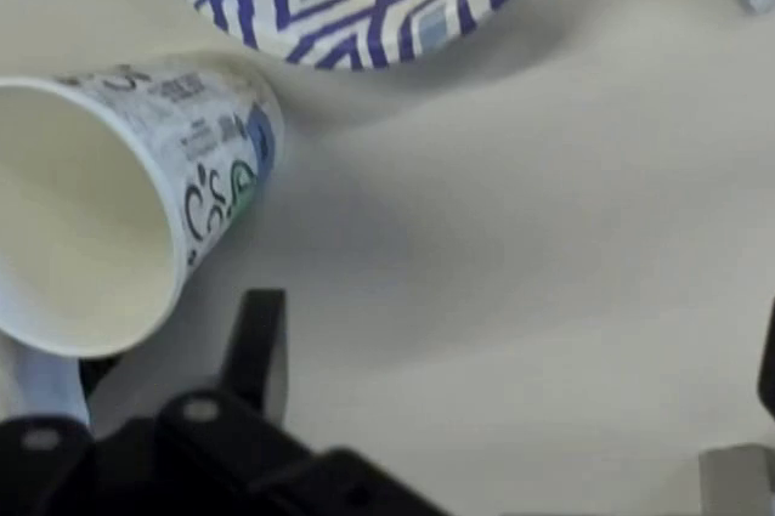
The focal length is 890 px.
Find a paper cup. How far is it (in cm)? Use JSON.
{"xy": [91, 173], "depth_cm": 30.1}
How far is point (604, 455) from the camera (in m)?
0.367
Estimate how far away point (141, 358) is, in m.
0.418
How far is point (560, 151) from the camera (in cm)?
31.9
